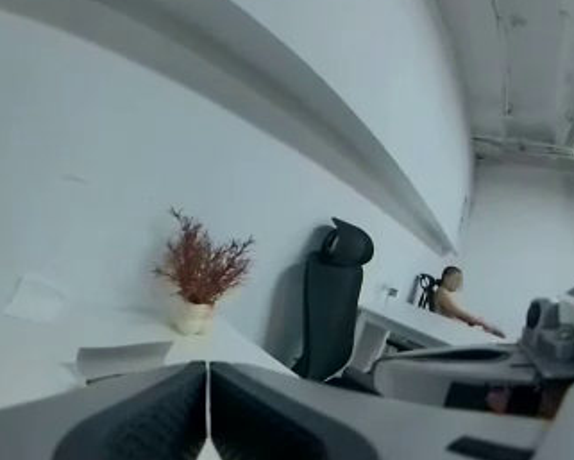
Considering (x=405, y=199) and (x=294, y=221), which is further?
(x=405, y=199)

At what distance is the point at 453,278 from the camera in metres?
2.621

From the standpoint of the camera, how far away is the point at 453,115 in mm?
2394

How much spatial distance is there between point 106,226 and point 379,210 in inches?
57.59

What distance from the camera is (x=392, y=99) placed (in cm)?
112.9

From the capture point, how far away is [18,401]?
0.610 ft

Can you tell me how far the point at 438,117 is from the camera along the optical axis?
188.5 centimetres

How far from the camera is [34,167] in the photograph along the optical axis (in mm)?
352

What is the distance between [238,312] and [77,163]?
654 millimetres

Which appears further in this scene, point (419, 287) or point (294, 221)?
point (419, 287)

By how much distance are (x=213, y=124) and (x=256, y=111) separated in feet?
0.533

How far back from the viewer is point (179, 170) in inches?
23.64

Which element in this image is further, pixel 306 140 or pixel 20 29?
pixel 306 140

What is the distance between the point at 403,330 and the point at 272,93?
4.546 feet

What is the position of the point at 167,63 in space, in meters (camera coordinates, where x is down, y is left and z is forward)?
(-0.389, 0.255, 0.518)

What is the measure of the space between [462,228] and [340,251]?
4.041 m

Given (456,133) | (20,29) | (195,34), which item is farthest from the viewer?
(456,133)

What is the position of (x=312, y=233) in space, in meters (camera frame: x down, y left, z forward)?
(0.014, -0.100, 1.095)

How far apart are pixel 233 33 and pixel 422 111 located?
1.353m

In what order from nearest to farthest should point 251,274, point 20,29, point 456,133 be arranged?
point 20,29 → point 251,274 → point 456,133

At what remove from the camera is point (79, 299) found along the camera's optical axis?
0.460 meters

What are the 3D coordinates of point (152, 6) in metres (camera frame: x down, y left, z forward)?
(-0.516, 0.269, 0.454)

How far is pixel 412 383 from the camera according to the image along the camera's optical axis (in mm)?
154
